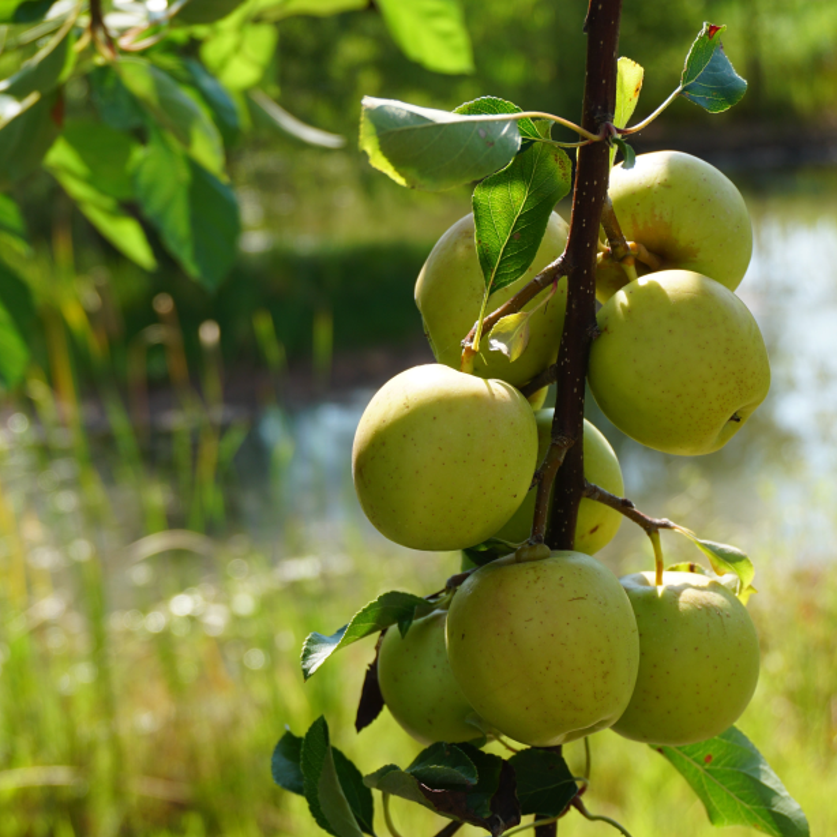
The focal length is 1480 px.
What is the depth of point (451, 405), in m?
0.487
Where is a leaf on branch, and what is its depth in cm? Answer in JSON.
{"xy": [740, 788], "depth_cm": 57.8}
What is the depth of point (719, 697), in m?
0.522
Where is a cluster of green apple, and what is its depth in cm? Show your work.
Pixel: (495, 450)
Edges: (515, 739), (641, 157)
Span in the image = √((641 - 515)² + (739 - 157)²) = 595 px
Actual span ≈ 20.4 cm
Distance from the camera = focal length × actual span / span in the image = 1480 × 20.4 / 595 = 50.7 cm
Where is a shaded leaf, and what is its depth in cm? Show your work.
Pixel: (434, 143)
Edges: (360, 134), (515, 154)
Span in the image = √((515 - 360)² + (154 - 134)²) = 156 px
Actual span ≈ 4.9 cm
Distance from the camera = focal length × actual span / span in the image = 1480 × 4.9 / 156 = 46.5 cm
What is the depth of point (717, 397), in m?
0.510
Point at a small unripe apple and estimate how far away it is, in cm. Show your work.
Pixel: (544, 646)
Edges: (470, 575), (618, 717)
Span in the image = √((618 - 470)² + (717 - 575)²) = 205 px
Actual span ≈ 6.9 cm
Distance from the camera = focal length × actual span / span in the image = 1480 × 6.9 / 205 = 49.8 cm
